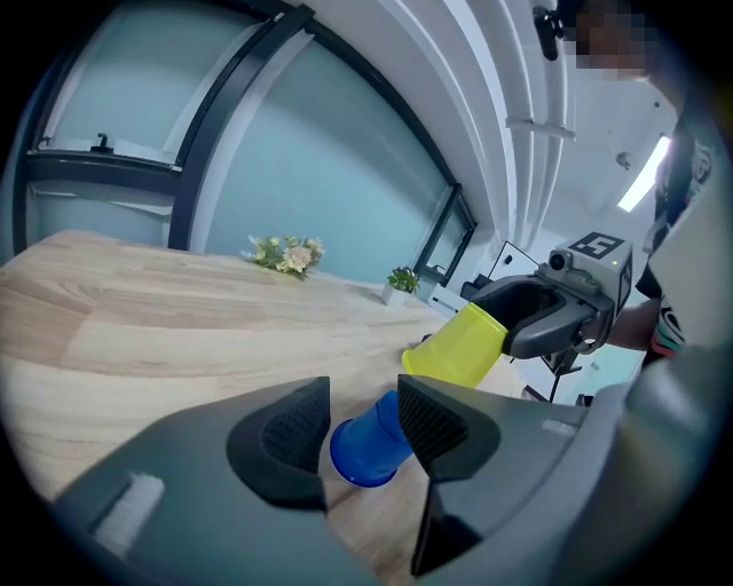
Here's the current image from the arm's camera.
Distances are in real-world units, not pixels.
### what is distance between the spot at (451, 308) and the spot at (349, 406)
~1.28 metres

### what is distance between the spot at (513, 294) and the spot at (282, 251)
~0.53 metres

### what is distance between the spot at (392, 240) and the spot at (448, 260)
~1.24 metres

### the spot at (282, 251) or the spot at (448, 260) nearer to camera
the spot at (282, 251)

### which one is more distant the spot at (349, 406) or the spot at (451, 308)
the spot at (451, 308)

